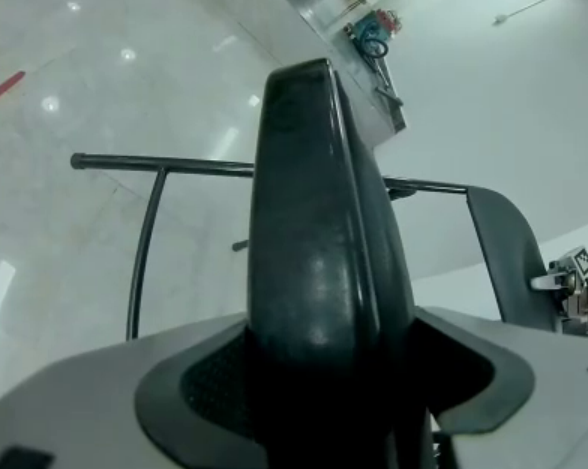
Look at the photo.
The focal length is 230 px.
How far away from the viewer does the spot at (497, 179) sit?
approx. 75.1cm
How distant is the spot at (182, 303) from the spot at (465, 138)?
approx. 146.4cm
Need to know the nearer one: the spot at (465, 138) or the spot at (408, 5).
the spot at (465, 138)
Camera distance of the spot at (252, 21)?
approx. 94.6cm
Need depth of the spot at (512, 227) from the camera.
approx. 35.6cm
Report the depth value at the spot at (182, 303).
approx. 55.5cm
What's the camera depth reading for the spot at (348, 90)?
approx. 120.3cm
